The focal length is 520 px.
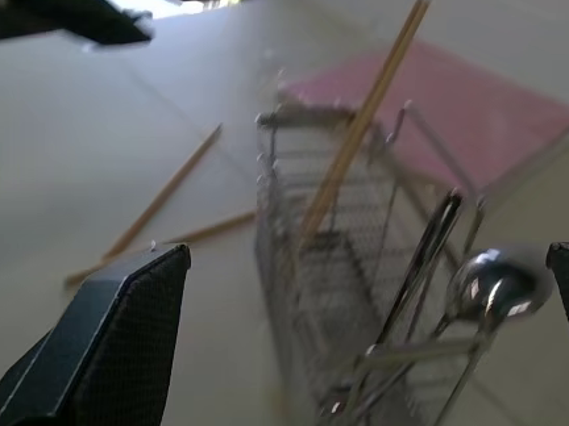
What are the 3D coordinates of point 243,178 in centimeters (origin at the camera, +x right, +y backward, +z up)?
(-4.5, -57.7, 3.8)

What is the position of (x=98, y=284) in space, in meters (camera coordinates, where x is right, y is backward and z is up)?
(-0.027, -0.075, -0.010)

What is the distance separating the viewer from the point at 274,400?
357mm

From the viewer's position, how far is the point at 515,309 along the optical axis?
239mm

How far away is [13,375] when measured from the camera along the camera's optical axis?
0.061 m

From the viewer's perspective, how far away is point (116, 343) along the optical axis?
0.068 m

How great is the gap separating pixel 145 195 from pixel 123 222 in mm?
48

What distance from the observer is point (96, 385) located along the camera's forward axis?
0.062 m

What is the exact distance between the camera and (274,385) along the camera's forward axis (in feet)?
1.203

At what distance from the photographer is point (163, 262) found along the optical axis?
0.286ft

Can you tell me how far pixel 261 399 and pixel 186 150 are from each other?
34.4 centimetres

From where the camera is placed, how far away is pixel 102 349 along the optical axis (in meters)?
0.064

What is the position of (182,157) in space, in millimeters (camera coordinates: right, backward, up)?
(-117, -606, 64)

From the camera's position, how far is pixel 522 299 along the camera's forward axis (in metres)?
0.239
